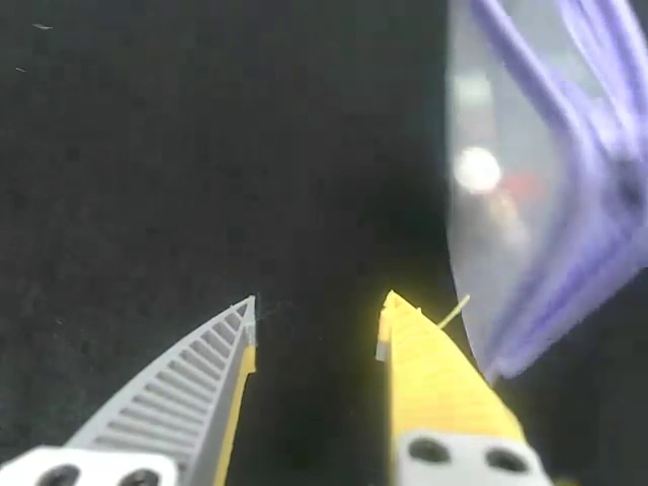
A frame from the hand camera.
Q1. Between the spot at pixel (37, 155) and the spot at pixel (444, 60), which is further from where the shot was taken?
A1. the spot at pixel (444, 60)

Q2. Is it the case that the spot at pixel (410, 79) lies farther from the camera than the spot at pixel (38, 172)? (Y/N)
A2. Y

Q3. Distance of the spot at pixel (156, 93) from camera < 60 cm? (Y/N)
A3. Y

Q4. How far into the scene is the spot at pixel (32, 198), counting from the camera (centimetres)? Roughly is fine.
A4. 26 cm

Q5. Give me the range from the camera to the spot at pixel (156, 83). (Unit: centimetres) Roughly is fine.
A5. 28 cm

